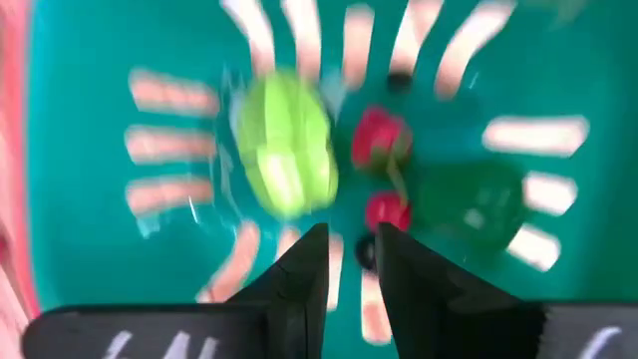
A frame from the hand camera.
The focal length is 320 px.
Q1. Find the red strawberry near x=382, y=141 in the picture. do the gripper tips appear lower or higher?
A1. Lower.

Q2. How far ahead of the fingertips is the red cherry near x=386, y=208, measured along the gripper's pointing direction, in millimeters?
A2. 62

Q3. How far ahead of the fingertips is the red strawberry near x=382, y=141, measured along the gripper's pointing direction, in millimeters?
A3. 58

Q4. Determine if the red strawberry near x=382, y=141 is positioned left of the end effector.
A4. No.

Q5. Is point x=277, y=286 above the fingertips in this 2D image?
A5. No.

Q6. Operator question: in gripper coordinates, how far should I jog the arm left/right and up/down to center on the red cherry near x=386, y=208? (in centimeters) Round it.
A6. right 2, then down 2

